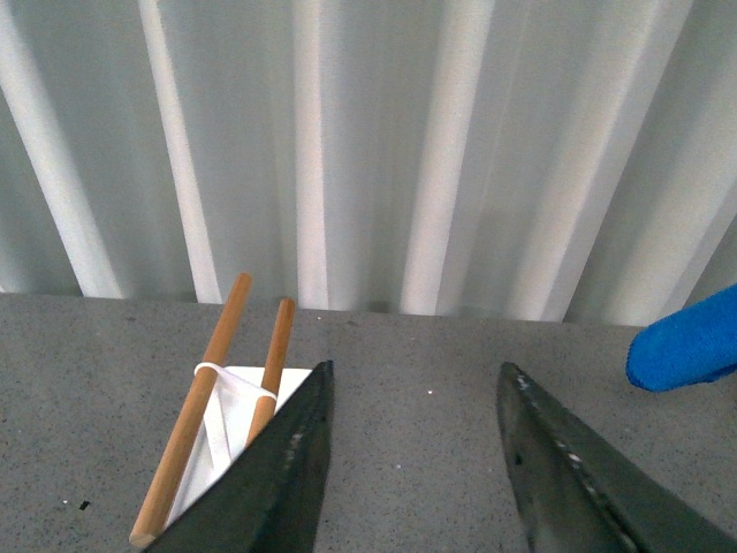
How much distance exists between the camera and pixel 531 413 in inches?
3.20

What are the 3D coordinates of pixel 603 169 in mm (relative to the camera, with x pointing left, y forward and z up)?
(-260, 504, 126)

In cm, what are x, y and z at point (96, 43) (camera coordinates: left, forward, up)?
(27.7, 46.4, 24.5)

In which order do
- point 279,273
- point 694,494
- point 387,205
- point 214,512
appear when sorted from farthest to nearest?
point 279,273, point 387,205, point 694,494, point 214,512

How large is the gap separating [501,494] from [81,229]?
552 millimetres

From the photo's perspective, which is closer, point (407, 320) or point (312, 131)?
point (312, 131)

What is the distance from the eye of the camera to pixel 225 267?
595 mm

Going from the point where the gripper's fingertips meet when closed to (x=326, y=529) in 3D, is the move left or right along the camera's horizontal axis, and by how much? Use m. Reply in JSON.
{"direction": "left", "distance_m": 0.043}

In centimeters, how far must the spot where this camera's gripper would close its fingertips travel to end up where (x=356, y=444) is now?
37.3

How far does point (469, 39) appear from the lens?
1.405 feet

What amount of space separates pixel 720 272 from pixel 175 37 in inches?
28.43

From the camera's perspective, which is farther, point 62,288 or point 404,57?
point 62,288

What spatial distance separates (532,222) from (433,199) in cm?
14.4

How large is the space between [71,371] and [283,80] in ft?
1.29

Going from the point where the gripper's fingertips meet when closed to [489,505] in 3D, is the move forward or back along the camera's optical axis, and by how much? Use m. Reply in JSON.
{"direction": "forward", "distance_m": 0.300}

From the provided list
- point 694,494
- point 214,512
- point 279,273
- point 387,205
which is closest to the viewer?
point 214,512

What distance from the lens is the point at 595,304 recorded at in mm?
665

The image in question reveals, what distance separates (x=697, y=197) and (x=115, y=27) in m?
0.65

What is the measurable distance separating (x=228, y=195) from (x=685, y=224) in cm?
54.4

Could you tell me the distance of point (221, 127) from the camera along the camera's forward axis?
19.77 inches

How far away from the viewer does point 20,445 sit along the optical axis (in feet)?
1.39

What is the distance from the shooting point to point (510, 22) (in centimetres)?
43.3

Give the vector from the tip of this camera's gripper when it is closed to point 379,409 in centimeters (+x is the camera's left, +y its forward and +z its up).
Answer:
(-0.3, 38.5, -11.2)

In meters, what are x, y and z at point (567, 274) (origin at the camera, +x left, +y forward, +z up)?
(-0.259, 0.595, 0.012)

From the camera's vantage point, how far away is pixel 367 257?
60.8cm

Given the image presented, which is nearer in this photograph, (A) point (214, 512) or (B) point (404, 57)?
(A) point (214, 512)

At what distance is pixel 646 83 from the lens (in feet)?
1.49
